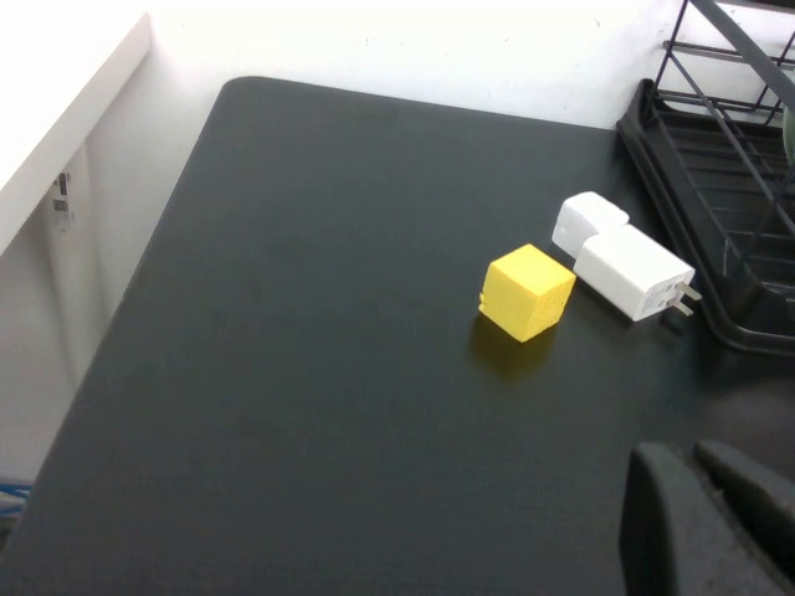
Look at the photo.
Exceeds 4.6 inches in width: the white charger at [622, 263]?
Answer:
no
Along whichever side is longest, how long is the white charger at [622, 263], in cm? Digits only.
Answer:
8.0
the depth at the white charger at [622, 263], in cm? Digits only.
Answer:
46.6
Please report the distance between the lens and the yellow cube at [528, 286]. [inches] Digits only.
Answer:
16.6
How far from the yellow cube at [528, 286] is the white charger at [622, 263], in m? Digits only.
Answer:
0.081
